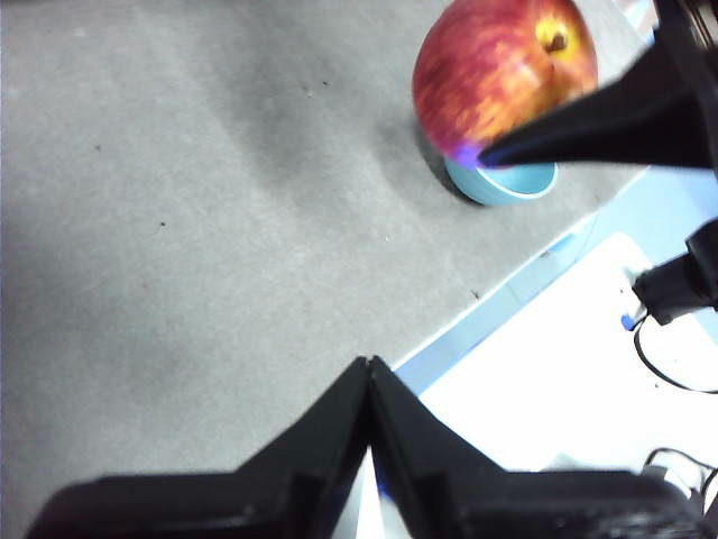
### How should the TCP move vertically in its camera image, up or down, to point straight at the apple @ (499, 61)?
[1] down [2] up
[2] up

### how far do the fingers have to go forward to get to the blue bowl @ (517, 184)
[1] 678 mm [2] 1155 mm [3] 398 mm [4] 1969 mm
[3] 398 mm

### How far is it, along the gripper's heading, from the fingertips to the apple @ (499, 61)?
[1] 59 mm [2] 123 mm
[2] 123 mm

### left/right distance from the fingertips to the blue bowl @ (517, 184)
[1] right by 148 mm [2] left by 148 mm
[1] right by 148 mm

